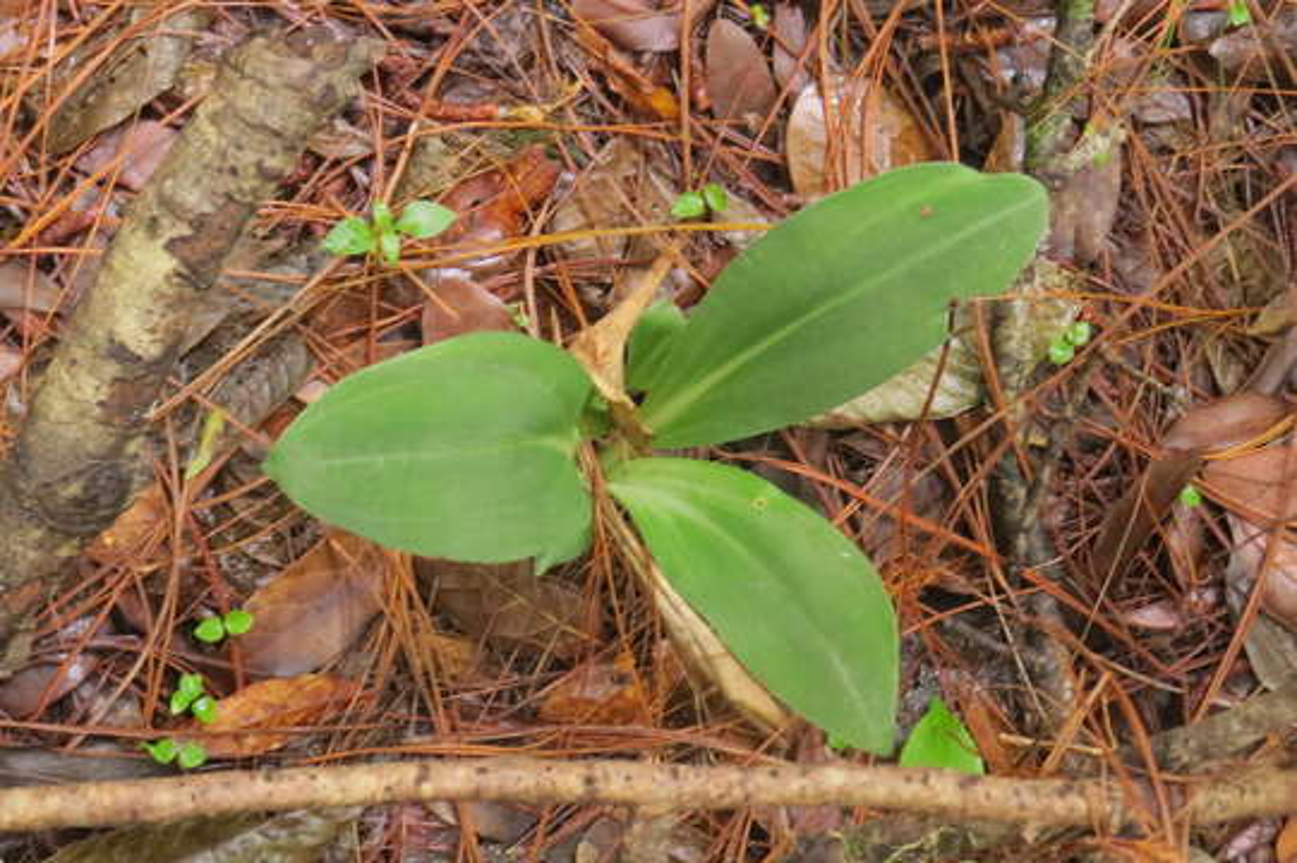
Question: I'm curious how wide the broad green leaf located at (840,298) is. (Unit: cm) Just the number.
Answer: 5.3

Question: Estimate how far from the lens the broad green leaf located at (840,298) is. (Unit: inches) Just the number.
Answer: 20.2

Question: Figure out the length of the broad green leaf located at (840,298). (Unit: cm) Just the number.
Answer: 13.0

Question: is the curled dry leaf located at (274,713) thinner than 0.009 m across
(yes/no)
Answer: no

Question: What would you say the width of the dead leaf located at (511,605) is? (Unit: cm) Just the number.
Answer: 2.9

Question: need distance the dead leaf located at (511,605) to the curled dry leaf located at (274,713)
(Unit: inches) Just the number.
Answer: 3.2

